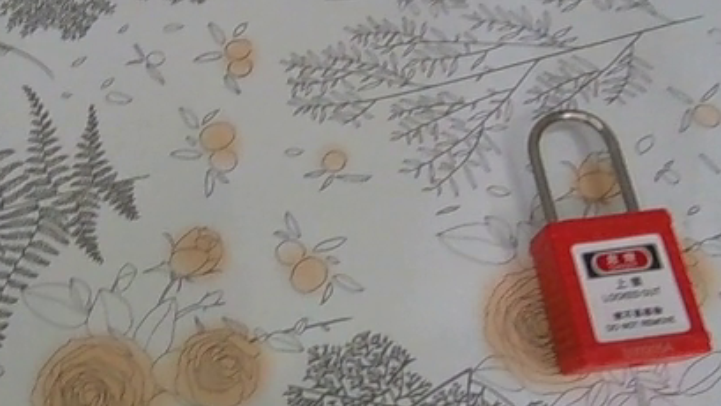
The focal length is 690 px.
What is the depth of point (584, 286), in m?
0.203
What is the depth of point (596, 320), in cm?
19.9
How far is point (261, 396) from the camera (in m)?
0.218
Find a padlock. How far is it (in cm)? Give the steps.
Location: (621, 302)
Opposite edges: (533, 256), (670, 222)
Size in the image = √((670 − 533)² + (256 − 222)²) = 141 px
Physical size ≈ 4.1 cm
Depth = focal length × physical size / size in the image = 690 × 4.1 / 141 = 20.1 cm
